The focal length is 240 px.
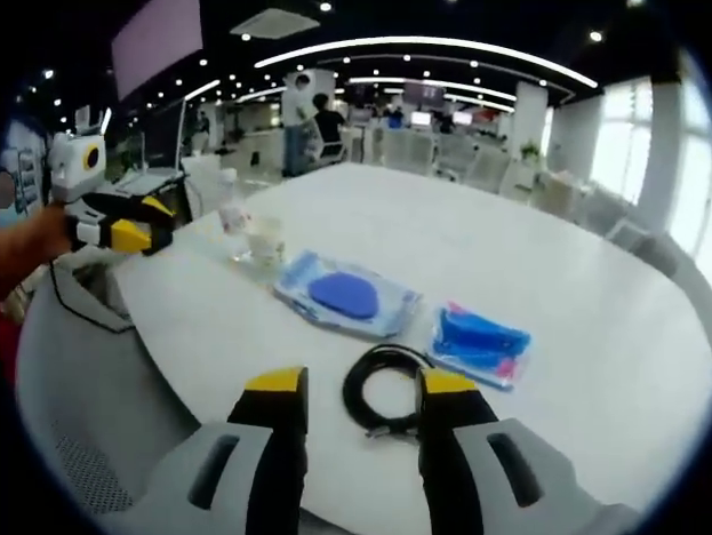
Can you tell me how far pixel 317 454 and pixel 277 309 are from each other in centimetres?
21.9

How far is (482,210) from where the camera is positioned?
735 mm

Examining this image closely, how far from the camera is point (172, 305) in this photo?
0.33m

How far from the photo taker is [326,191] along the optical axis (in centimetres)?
80.6

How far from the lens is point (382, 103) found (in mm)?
3884

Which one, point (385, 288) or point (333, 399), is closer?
point (333, 399)

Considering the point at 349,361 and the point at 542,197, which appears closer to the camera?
the point at 349,361

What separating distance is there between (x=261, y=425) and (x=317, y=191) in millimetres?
809

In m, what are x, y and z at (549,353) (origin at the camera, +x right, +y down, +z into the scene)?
(0.296, 0.134, 0.267)

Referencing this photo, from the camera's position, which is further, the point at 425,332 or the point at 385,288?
the point at 385,288

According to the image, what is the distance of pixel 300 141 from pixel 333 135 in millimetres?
638

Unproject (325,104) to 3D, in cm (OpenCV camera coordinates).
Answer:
(-42.0, -216.7, 268.9)

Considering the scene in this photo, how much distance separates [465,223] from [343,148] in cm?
281.7

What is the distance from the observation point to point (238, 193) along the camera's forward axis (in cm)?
39.5

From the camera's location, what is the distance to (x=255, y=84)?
13.128 feet

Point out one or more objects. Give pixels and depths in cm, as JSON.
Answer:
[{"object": "pad packet", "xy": [346, 294], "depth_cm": 36.3}, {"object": "coil", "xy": [384, 391], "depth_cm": 24.7}]

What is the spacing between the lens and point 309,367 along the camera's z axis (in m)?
0.27

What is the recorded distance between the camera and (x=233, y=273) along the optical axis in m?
0.41
